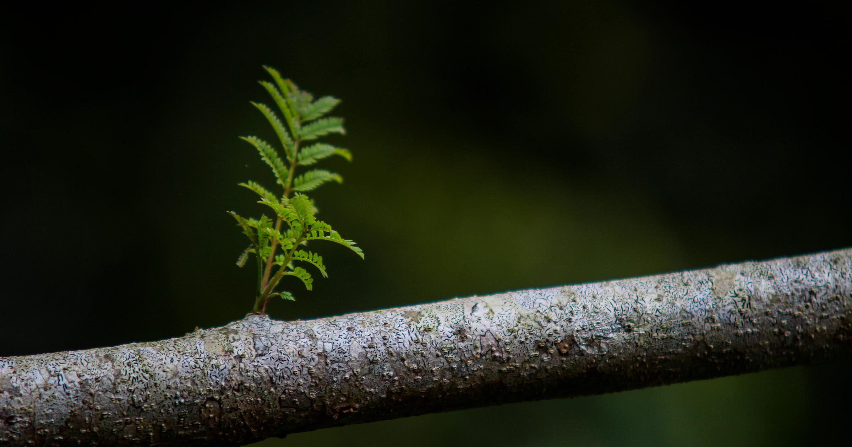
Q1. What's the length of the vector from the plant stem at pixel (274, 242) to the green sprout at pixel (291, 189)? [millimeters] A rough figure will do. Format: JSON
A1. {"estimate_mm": 20}

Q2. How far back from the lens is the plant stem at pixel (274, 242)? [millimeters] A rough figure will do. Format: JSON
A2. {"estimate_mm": 212}

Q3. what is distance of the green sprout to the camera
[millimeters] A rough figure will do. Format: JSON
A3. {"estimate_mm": 220}

